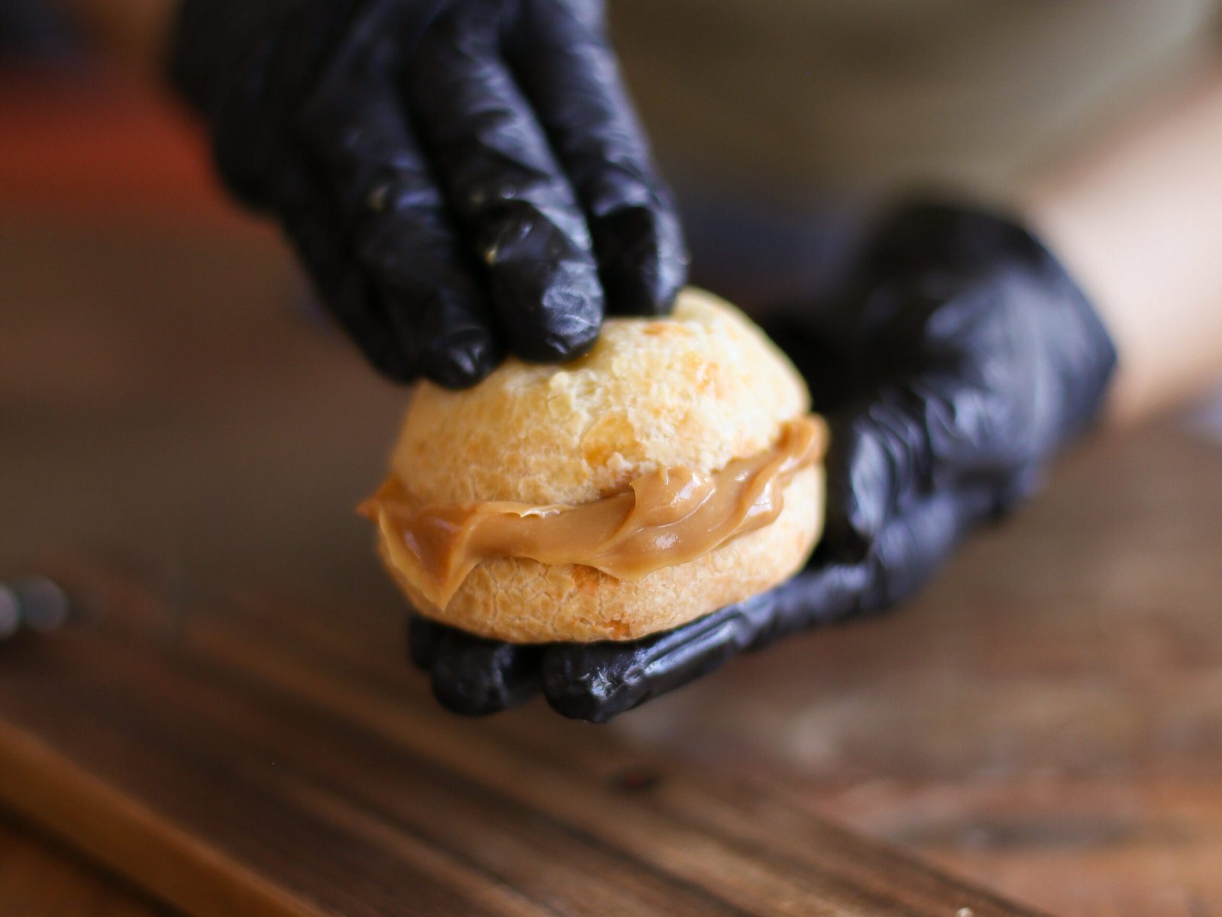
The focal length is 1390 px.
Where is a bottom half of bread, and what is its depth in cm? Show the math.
Position in the image: (628, 602)
Endpoints: (423, 613), (816, 540)
Apparent span = √((816 - 423)² + (613 - 540)²) = 400 px
True span ≈ 6.7 cm
Depth = focal length × true span / apparent span = 1390 × 6.7 / 400 = 23.3 cm
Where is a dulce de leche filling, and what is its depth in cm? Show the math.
Position in the image: (600, 523)
Endpoints: (388, 556), (820, 456)
Apparent span = √((820 - 388)² + (556 - 456)²) = 443 px
True span ≈ 7.2 cm
Depth = focal length × true span / apparent span = 1390 × 7.2 / 443 = 22.6 cm
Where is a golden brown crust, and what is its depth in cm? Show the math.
Position in the image: (606, 447)
Endpoints: (383, 553), (808, 395)
Apparent span = √((808 - 383)² + (553 - 395)²) = 453 px
True span ≈ 7.6 cm
Depth = focal length × true span / apparent span = 1390 × 7.6 / 453 = 23.3 cm
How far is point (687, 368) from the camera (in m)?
0.234
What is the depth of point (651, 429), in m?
0.227
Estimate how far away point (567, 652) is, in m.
0.233
